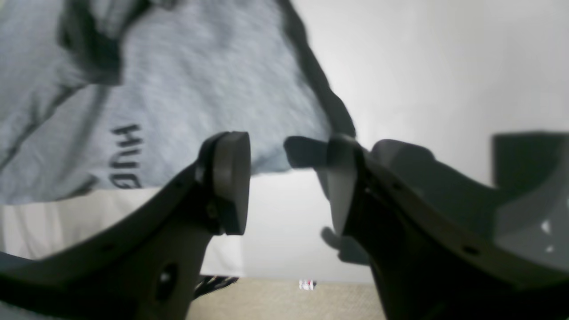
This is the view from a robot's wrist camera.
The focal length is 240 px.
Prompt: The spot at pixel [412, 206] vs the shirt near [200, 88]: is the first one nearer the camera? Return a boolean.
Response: True

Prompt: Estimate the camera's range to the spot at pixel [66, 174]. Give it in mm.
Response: Around 293 millimeters.

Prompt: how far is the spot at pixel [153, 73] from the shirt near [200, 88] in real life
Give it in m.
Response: Around 0.056 meters.

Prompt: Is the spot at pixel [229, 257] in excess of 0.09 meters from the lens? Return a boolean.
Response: True

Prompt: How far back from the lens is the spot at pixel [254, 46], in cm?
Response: Around 18.4 centimeters.

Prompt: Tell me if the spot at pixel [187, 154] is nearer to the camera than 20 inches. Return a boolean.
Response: True

